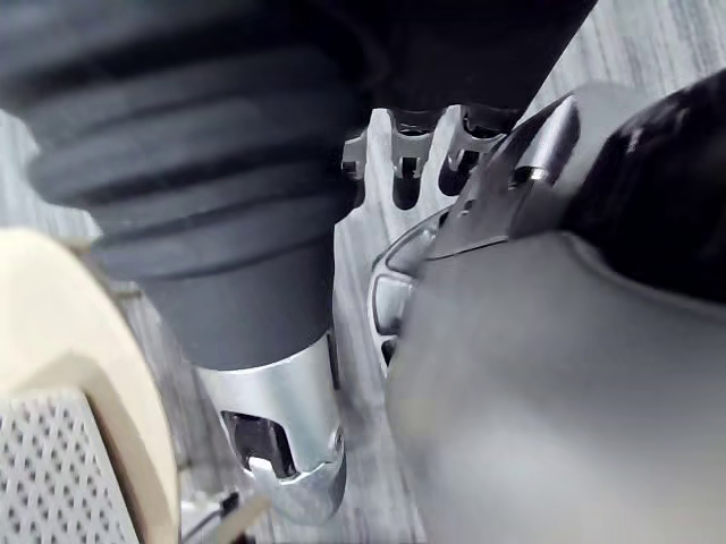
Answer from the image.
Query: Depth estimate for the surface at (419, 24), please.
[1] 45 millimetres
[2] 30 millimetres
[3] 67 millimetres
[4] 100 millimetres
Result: 3
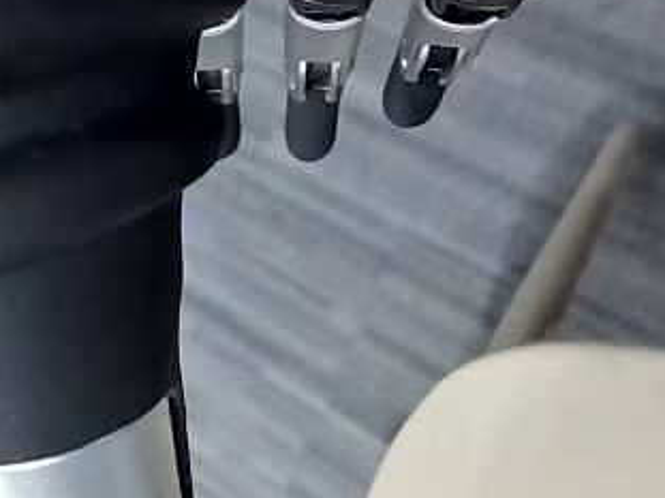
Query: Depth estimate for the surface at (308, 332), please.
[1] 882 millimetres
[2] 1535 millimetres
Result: 1
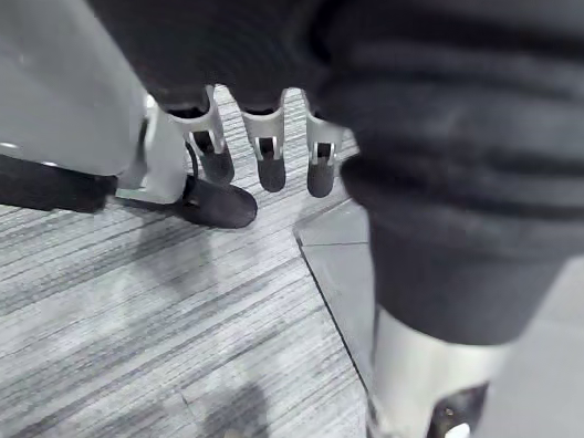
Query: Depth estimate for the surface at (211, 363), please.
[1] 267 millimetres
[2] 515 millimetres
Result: 2
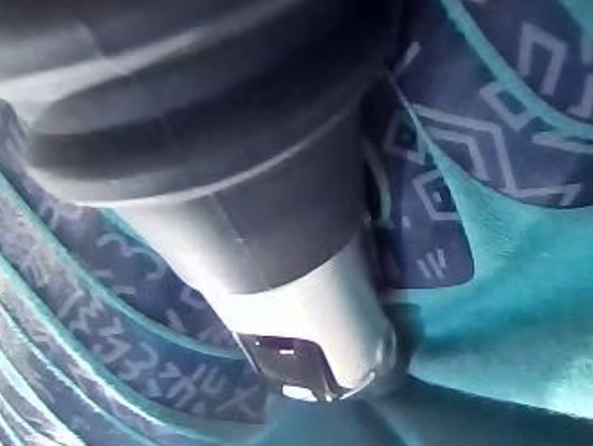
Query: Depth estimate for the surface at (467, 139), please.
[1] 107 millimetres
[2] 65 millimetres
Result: 2
